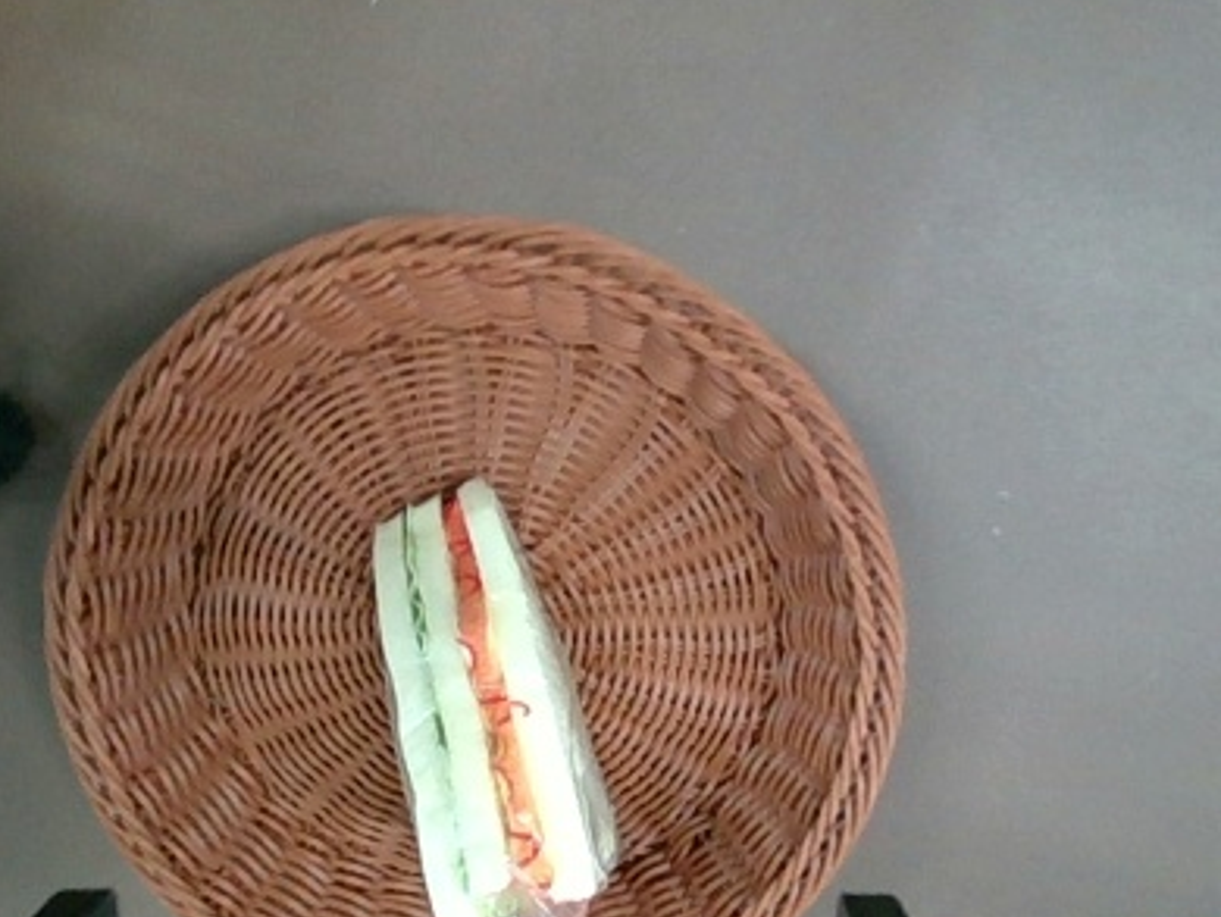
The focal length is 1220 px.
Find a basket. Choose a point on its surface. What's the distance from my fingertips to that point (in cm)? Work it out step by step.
Where the fingertips would meet: pixel (488, 912), depth ~ 16.3 cm
Basket: pixel (195, 665), depth ~ 46.1 cm
Ahead = object depth - fingertip depth = 46.1 - 16.3 = 29.8 cm
Right of the fingertips ~ -13.3 cm
Down from the fingertips ~ 0.1 cm
Total distance = sqrt(ahead**2 + right**2 + down**2) = sqrt(29.8**2 + (-13.3)**2 + 0.1**2) = 32.6 cm
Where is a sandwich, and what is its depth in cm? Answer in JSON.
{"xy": [486, 730], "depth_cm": 37.7}
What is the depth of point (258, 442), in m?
0.441
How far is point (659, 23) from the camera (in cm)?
41.5
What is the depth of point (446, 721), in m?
0.382
